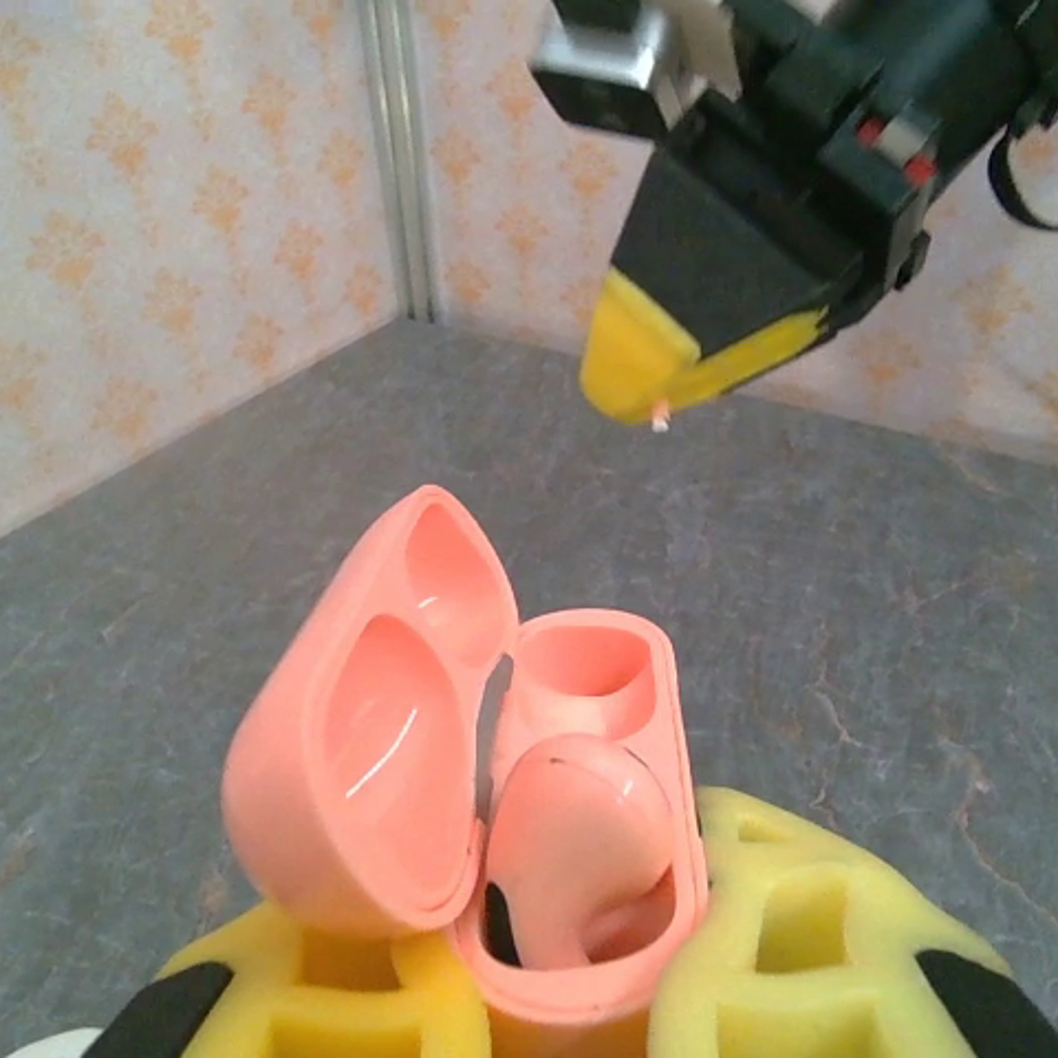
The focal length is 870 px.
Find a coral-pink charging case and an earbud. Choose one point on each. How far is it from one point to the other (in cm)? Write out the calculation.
Coral-pink charging case: pixel (351, 759), depth ≈ 6.6 cm
Earbud: pixel (583, 821), depth ≈ 6.5 cm
Gap in the image plane ≈ 1.8 cm
Depth gap = 6.6 - 6.5 = 0.1 cm
Distance = √(gap in the image plane² + depth gap²) = √(1.8² + 0.1²) = 1.8 cm
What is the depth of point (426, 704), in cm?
7.9
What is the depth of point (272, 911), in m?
0.07
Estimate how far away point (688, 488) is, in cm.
63.3
